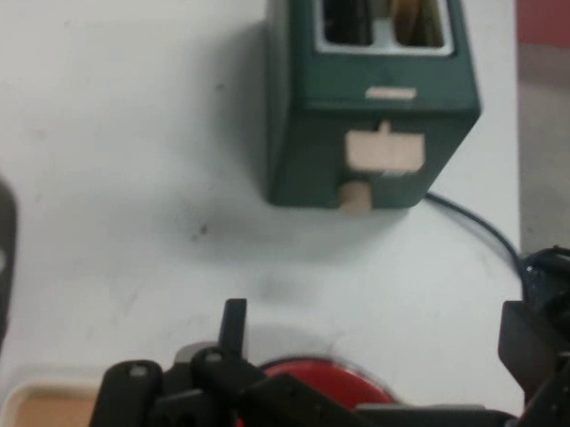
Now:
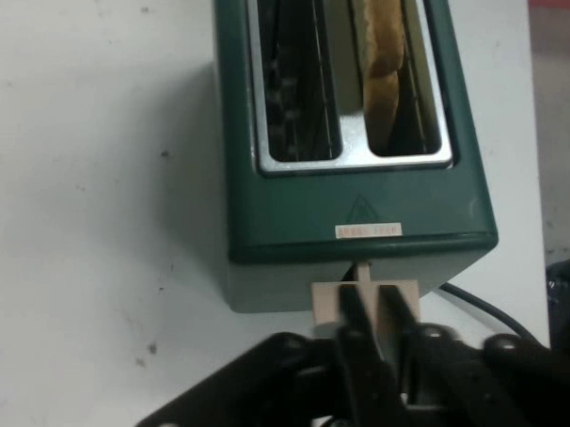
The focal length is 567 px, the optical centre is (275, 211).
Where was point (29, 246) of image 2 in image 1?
[108, 146]
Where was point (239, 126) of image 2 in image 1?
[300, 20]
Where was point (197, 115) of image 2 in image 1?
[245, 60]
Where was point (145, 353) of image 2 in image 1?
[198, 232]
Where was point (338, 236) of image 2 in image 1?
[369, 95]
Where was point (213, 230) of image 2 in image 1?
[255, 146]
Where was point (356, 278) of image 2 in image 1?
[380, 130]
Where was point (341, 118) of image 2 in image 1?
[375, 19]
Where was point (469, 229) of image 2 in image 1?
[463, 98]
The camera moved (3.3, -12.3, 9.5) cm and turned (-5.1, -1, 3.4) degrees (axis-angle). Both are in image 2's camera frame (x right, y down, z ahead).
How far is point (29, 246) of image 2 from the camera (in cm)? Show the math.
Same point in image 1: (108, 146)
Lens distortion: small
With the camera's turn undone = (108, 146) rotated by (5.1, 1, -3.4) degrees = (111, 105)
Parallax in y = 105 − 246 = -141 px
Pixels from centre = 105 − 211 = -106 px
Depth = (focal length × move down − pixels from centre × move ahead) / parallax = (567 × (-12.3) − (-106) × 9.5) / (-141) = (-6974.1 − (-1007)) / (-141) = -5967.1 / (-141) = 42.3 cm
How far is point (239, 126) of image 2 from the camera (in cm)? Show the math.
Same point in image 1: (300, 20)
Lens distortion: small
With the camera's turn undone = (300, 20) rotated by (5.1, 1, -3.4) degrees = (298, -40)
Parallax in y = -40 − 126 = -166 px
Pixels from centre = -40 − 211 = -251 px
Depth = (focal length × move down − pixels from centre × move ahead) / parallax = (567 × (-12.3) − (-251) × 9.5) / (-166) = (-6974.1 − (-2384.5)) / (-166) = -4589.6 / (-166) = 27.6 cm
